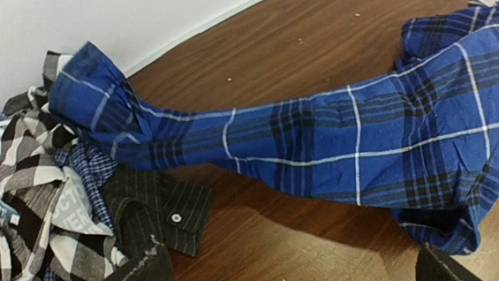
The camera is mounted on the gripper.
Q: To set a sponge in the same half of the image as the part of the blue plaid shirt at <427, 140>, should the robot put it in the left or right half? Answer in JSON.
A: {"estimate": "right"}
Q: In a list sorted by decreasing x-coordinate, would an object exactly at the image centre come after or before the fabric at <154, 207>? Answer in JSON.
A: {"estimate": "before"}
